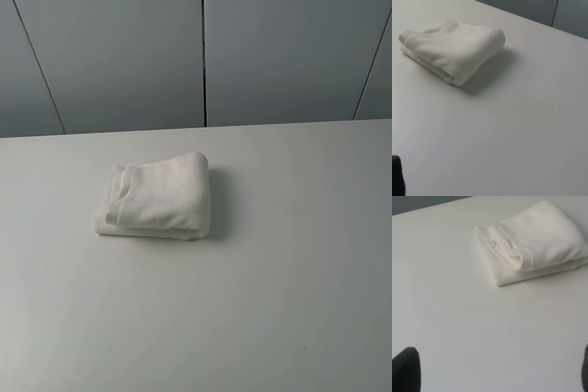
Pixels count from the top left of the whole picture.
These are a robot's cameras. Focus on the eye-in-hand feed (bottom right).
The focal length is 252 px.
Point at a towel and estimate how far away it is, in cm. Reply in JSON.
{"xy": [533, 242], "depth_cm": 50.0}
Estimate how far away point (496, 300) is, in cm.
45.9
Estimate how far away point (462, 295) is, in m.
0.466
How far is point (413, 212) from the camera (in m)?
0.622
